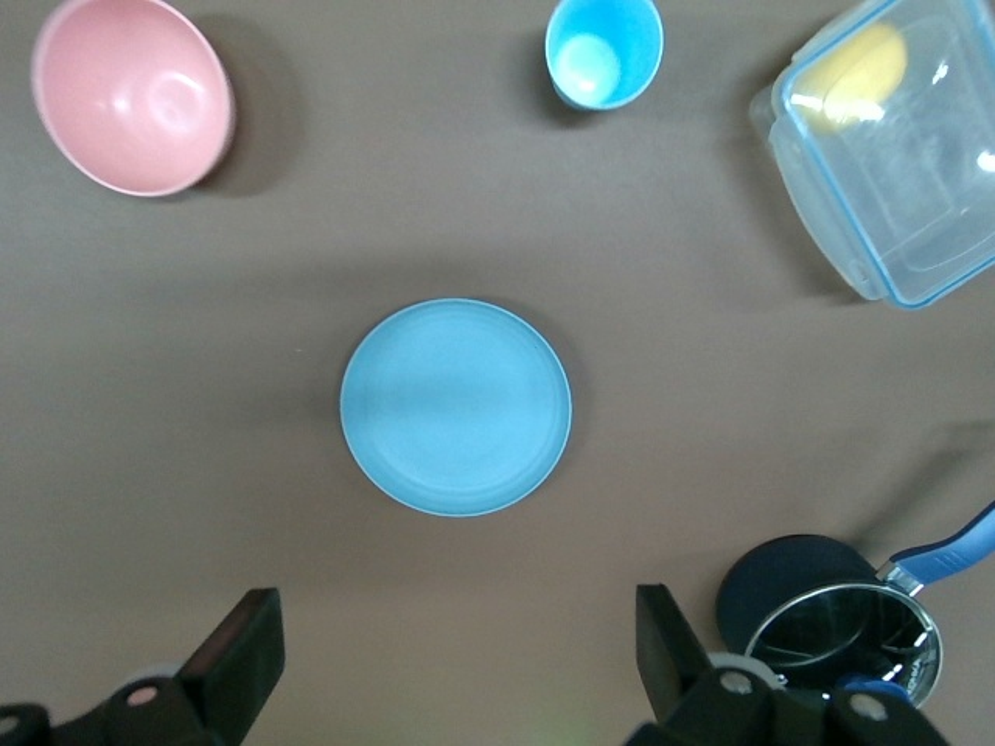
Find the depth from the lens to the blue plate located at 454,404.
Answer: The camera is 53.9cm from the blue plate located at 454,404.
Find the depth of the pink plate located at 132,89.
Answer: The camera is 46.2cm from the pink plate located at 132,89.
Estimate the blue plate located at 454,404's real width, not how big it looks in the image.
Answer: I'd estimate 20.4cm.
